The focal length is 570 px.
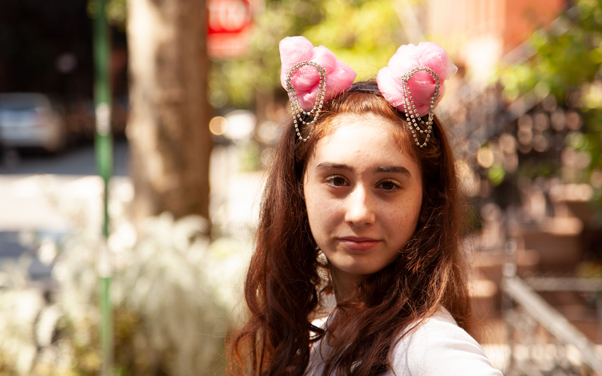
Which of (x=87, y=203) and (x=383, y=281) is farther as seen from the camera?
(x=87, y=203)

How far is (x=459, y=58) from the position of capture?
12.8 meters

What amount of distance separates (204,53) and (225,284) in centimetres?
191

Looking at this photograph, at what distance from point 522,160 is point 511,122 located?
0.46 meters

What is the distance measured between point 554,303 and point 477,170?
1.66 m

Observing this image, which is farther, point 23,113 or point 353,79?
point 23,113

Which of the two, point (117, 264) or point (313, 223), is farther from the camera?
point (117, 264)

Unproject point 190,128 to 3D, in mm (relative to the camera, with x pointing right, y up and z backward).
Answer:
(-883, 475, -4605)

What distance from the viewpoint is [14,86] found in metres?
27.8

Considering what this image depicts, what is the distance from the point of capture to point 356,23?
35.8 feet

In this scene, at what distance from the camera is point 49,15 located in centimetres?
3098

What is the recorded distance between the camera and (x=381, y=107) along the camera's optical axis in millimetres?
1396

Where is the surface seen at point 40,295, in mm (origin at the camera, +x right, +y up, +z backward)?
(-1867, -774, -4121)

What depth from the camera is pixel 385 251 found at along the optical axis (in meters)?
1.35

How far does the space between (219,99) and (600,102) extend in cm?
3410

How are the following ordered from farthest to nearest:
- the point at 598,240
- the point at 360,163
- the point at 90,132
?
1. the point at 90,132
2. the point at 598,240
3. the point at 360,163

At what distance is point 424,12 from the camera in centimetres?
2392

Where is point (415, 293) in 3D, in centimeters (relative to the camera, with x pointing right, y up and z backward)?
(27, -25, -136)

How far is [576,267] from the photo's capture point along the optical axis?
640cm

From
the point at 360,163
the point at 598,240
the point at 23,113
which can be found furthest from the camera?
the point at 23,113

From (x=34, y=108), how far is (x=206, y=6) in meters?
15.9

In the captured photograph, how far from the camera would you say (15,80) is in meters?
27.8

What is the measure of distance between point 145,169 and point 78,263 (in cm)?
115
